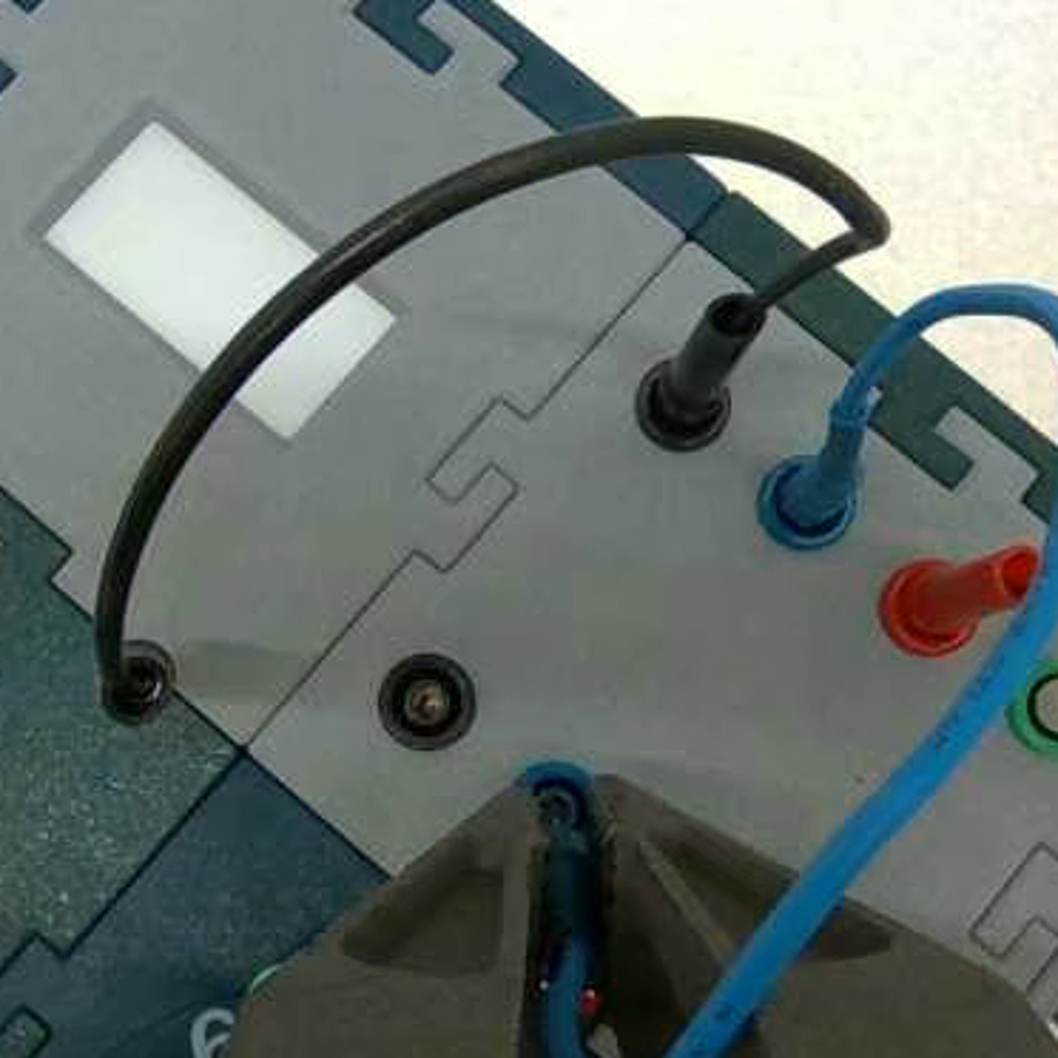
How wide is the empty socket, so I know how far to open the claw, in mm? No need to be exact. Format: JSON -> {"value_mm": 13}
